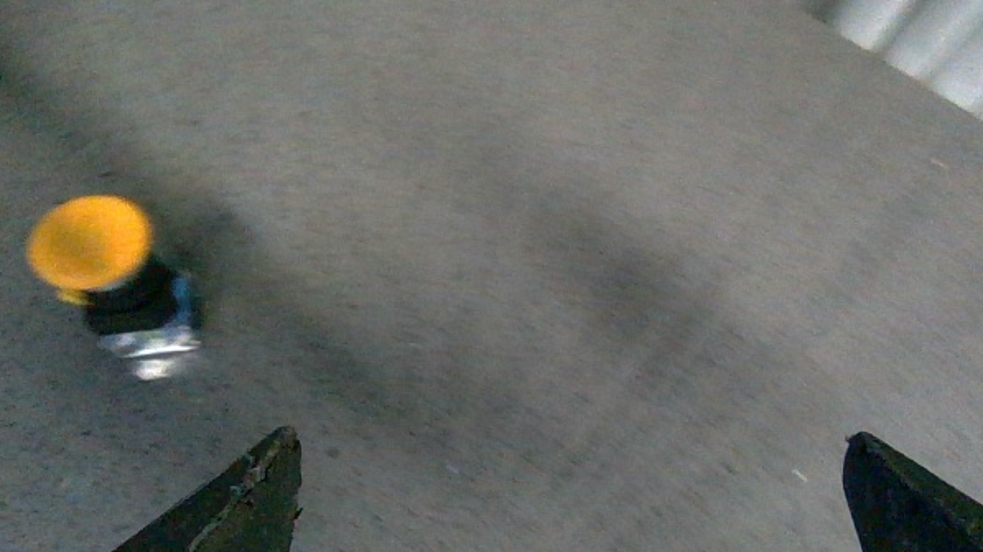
Measured only along the gripper's pointing direction, how far away from the fingertips is the yellow button at 93,241, in m? Leave out the unit.
0.126
sideways move needed to align with the yellow button at 93,241, in m? Leave out the unit. Positive means right.
-0.154
